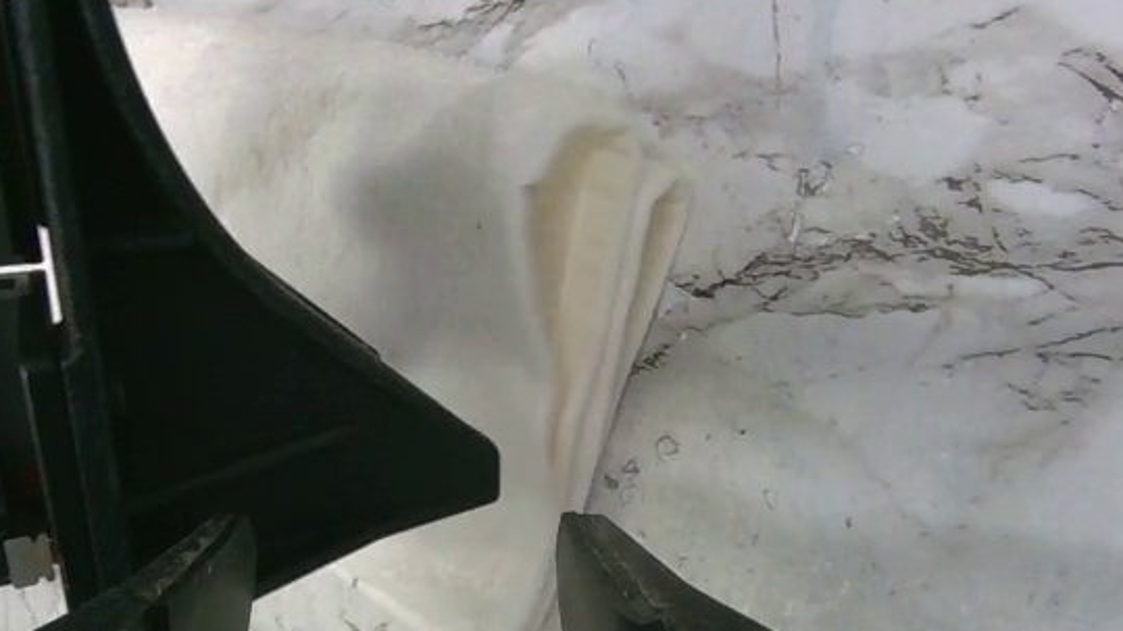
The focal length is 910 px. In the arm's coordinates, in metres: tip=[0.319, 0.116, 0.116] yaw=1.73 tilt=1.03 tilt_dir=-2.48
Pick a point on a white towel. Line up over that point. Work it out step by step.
White towel: at (457, 194)
Going straight down, the gripper lands at: (667, 480)
Error right in the image ≈ -0.058 m
Error up in the image ≈ 0.078 m
Image right, in the arm's axes = (cos(yaw), sin(yaw)) = (cos(1.73), sin(1.73)) = (-0.159, 0.987)
Image up, in the arm's axes = (-sin(yaw), cos(yaw)) = (-0.987, -0.159)
Move = error right × image right + error up × image up = -0.058 × (-0.159, 0.987) + 0.078 × (-0.987, -0.159) = (-0.068, -0.070) m
New position = tip + move = (0.319, 0.116) + (-0.068, -0.070) = (0.251, 0.046) m
Length of the move = √((-0.068)² + (-0.070)²) = 0.098 m
Already lined up (within 0.02 m)? 0.098 ≥ 0.02, so no
